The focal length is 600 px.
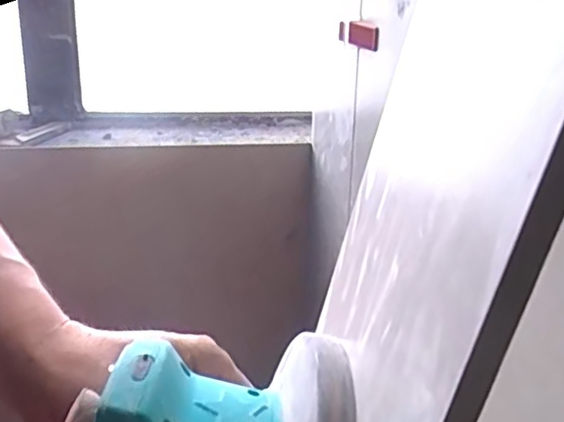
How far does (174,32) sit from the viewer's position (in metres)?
1.773

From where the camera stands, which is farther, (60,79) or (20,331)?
(60,79)

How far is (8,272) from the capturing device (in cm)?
30.8

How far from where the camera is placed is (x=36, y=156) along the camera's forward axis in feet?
2.372

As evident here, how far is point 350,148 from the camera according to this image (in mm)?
582

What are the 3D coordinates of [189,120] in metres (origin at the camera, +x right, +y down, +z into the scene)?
(-0.136, -0.133, 0.886)

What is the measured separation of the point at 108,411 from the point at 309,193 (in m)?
0.557

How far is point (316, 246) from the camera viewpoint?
0.731 metres

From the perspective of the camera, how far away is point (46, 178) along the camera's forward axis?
72.6cm

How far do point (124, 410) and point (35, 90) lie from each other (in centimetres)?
73.0

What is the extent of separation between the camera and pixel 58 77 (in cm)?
84.0

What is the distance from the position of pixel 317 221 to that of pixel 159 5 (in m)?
1.290

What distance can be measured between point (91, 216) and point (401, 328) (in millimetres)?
620

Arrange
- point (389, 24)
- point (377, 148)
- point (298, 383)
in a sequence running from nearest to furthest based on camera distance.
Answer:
1. point (298, 383)
2. point (377, 148)
3. point (389, 24)

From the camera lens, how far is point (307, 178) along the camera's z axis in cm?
75.1

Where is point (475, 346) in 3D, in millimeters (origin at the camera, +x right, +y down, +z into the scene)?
(43, 30, 134)

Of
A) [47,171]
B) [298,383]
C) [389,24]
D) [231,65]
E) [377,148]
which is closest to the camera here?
[298,383]

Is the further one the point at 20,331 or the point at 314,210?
the point at 314,210

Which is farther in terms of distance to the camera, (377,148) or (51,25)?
(51,25)

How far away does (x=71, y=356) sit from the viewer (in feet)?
0.929

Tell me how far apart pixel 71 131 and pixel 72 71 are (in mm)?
95

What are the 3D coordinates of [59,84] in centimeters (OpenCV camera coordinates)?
(-31.0, -17.7, 84.2)

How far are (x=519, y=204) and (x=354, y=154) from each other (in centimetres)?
44.7
